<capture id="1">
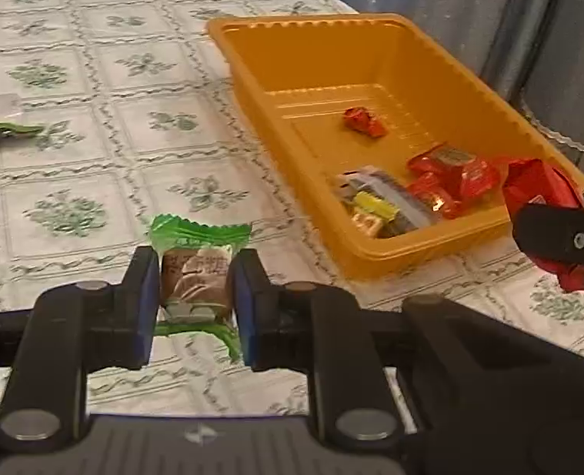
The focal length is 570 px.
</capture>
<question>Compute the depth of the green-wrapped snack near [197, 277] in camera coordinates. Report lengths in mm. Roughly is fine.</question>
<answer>147 millimetres</answer>
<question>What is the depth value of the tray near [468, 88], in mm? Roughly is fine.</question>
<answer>474 millimetres</answer>
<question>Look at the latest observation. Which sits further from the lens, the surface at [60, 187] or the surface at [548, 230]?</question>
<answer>The surface at [60, 187]</answer>
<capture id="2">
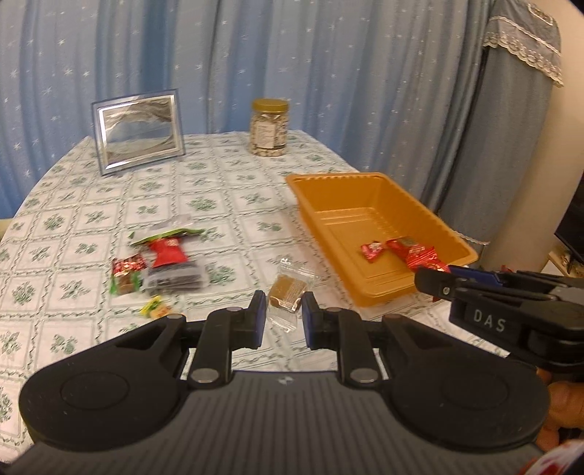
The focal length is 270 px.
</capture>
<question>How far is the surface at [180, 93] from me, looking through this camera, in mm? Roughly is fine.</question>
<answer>722 millimetres</answer>
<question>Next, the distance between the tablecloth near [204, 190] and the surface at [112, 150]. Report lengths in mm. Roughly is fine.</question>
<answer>257 millimetres</answer>
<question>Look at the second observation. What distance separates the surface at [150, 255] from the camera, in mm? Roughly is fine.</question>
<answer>358 millimetres</answer>
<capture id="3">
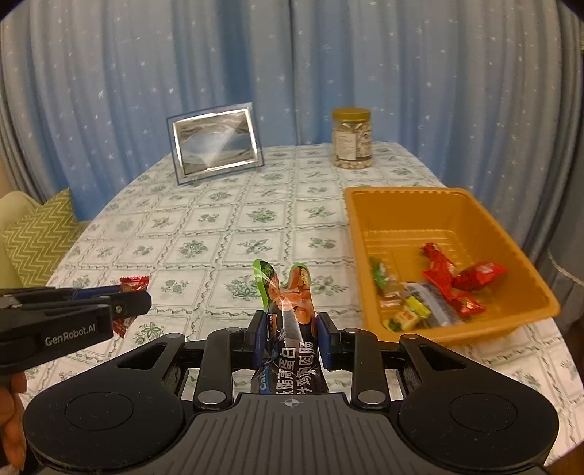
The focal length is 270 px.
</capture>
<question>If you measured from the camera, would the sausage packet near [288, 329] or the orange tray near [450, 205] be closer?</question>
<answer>The sausage packet</answer>
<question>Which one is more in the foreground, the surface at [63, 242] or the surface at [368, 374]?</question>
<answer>The surface at [368, 374]</answer>
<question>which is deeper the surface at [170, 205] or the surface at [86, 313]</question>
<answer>The surface at [170, 205]</answer>
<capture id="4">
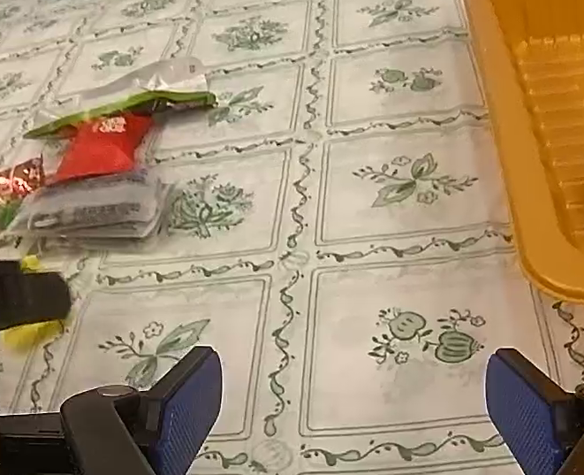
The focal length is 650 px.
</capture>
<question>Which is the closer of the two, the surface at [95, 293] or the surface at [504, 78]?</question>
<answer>The surface at [504, 78]</answer>
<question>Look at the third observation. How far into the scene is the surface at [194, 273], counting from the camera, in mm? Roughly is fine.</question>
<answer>373 millimetres</answer>
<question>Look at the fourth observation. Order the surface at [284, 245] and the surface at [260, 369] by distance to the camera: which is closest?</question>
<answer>The surface at [260, 369]</answer>
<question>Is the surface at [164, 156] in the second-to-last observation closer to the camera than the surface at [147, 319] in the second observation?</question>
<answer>No</answer>
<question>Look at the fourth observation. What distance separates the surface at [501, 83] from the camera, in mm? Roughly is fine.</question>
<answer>219 millimetres</answer>
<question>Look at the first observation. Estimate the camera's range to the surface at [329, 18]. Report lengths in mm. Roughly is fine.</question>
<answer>510 millimetres</answer>
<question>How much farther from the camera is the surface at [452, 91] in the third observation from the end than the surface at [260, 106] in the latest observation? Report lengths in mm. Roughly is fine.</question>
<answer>674 millimetres</answer>
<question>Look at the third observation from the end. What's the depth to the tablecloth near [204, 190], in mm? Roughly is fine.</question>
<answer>517 millimetres</answer>
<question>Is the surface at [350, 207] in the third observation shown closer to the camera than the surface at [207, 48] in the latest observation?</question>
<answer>Yes</answer>
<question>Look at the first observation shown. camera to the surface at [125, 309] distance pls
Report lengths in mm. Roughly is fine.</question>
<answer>102 millimetres</answer>
